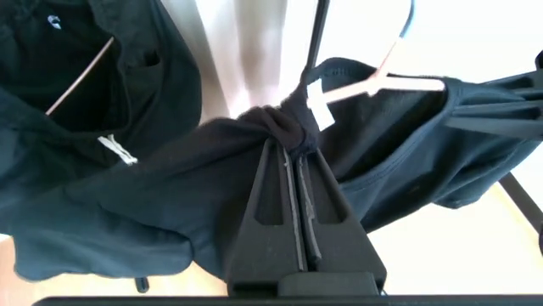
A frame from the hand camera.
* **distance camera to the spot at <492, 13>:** 82.4 centimeters
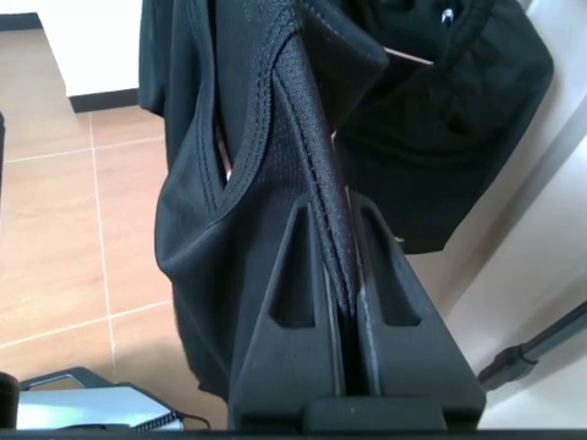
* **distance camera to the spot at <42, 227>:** 142.6 centimeters
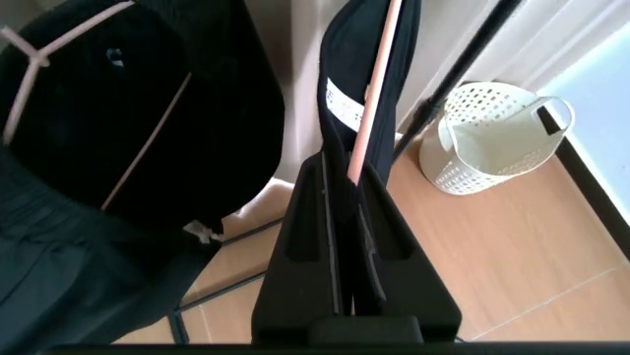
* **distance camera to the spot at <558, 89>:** 139.0 centimeters
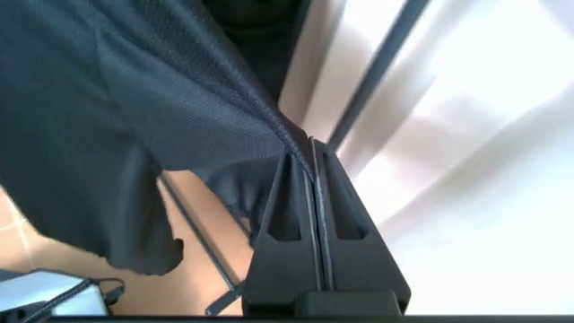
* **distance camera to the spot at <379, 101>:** 59.2 centimeters
